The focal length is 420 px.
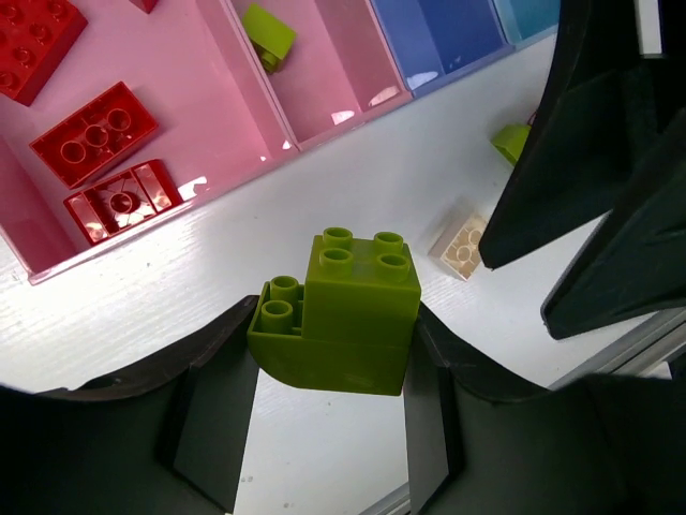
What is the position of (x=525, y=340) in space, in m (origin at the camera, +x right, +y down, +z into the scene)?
(0.164, 0.071, 0.376)

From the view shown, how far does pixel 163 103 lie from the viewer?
10.66 inches

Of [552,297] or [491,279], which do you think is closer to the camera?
[552,297]

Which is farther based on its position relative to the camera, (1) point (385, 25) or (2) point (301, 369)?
(1) point (385, 25)

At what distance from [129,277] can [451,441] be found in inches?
10.42

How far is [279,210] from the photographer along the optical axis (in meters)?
0.303

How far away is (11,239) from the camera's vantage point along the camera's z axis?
19.9 cm

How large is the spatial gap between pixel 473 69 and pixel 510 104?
0.109 metres

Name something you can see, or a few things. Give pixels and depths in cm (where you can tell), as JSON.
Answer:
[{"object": "cream brick", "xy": [463, 245], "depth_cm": 32.5}, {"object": "periwinkle bin", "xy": [440, 38], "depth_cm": 30.7}, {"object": "light blue bin", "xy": [531, 13]}, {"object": "white table", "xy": [161, 290], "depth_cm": 28.8}]

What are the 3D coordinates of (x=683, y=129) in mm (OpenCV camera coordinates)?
(81, -32, 100)

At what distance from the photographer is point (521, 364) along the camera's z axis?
377 millimetres

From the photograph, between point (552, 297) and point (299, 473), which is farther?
point (299, 473)

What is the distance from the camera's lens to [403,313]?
117 mm

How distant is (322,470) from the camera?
337 millimetres

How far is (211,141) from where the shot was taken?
282mm

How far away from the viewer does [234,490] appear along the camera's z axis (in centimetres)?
11.9

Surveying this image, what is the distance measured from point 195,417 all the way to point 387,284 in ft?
0.186

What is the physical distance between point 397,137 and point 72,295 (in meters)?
0.252
